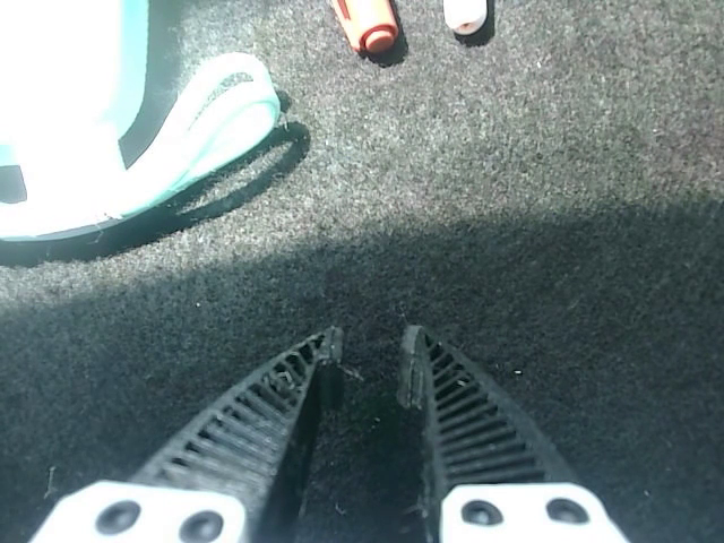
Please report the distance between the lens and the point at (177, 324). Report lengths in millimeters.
Its depth is about 146 mm.
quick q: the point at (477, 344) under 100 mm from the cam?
No
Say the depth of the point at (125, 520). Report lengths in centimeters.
Approximately 7.4 cm.
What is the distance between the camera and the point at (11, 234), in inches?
I'd say 5.8 in.
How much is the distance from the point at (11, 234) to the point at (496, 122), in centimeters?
My estimate is 14.5 cm.
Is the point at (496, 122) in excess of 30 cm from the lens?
No
